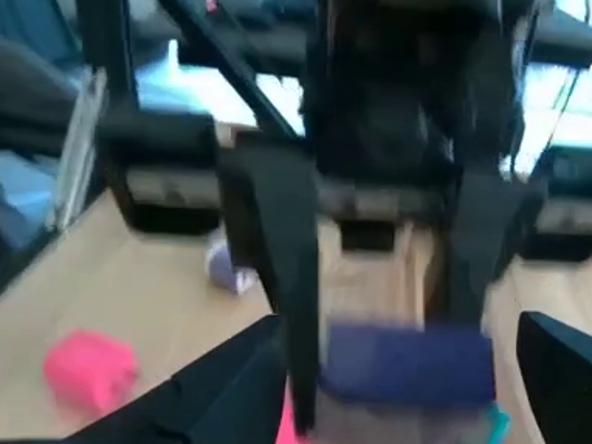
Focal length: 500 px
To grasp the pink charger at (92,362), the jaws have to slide left.
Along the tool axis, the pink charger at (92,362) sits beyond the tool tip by 0.157 m.
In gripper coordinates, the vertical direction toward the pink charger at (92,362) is down.
